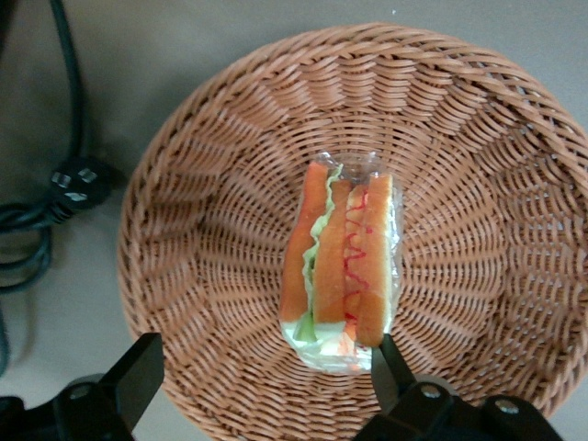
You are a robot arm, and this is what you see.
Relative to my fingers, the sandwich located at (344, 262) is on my right.
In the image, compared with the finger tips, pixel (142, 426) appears lower.
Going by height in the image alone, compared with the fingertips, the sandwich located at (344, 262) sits higher.
